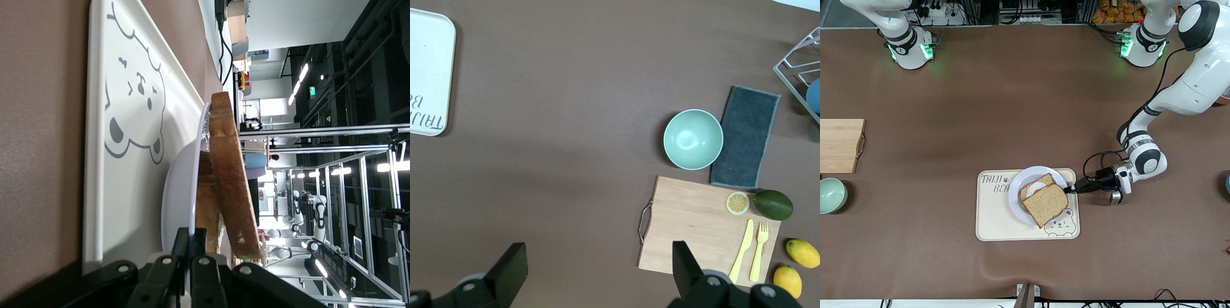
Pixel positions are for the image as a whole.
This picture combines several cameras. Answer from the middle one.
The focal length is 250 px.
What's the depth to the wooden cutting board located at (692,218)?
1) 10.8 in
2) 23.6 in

2

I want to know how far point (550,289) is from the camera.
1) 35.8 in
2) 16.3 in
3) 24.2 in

3

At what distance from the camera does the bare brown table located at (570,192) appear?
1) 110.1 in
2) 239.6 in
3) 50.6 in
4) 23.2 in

4

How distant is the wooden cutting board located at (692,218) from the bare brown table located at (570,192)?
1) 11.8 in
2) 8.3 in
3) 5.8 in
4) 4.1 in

1

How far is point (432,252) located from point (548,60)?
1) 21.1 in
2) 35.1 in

1

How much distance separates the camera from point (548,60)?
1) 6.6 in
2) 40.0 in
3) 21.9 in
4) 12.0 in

3

